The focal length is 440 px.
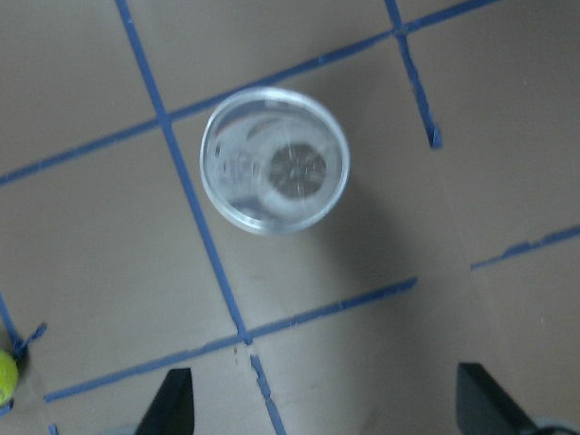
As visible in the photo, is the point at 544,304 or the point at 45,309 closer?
the point at 544,304

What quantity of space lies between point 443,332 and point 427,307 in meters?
0.030

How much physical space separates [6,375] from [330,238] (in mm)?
358

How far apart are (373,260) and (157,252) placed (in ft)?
0.729

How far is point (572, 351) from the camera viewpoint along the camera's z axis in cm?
43.3

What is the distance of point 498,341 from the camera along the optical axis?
0.438 metres

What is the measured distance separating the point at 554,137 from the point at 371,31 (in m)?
0.202

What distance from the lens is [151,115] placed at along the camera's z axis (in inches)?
17.42

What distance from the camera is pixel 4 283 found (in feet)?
1.544

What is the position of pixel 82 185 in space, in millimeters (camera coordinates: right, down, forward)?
(-215, -33, 455)

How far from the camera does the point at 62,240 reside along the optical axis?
0.462 m

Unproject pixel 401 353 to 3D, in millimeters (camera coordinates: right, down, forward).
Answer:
(113, 139, 446)

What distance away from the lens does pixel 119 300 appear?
46.3cm

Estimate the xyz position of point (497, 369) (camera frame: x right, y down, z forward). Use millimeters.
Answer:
(209, 153, 441)

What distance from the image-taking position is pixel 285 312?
0.451 m

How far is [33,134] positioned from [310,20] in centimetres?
30.5

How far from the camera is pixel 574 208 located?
1.381ft

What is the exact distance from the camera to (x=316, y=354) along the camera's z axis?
1.487 ft

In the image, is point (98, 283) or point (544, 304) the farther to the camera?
point (98, 283)

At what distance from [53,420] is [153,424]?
465mm
